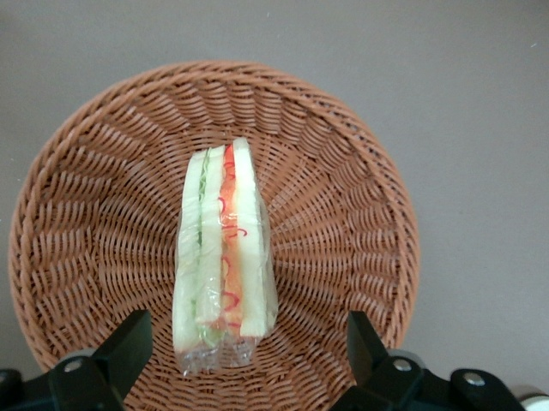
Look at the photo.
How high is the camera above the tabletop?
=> The camera is at 29.2 cm.
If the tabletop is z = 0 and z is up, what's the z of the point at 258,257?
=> Its height is 10.8 cm.
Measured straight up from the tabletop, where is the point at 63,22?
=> Its height is 0.0 cm.
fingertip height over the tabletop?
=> The tips are 13.3 cm up.
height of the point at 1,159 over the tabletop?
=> It's 0.0 cm up.
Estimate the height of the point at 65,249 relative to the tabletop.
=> Its height is 3.0 cm.
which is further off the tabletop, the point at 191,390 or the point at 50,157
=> It's the point at 50,157.
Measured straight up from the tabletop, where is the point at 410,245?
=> Its height is 5.9 cm.
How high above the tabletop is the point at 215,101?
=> Its height is 3.7 cm.
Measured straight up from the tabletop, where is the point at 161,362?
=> Its height is 1.7 cm.
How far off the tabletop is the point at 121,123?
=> Its height is 4.4 cm.
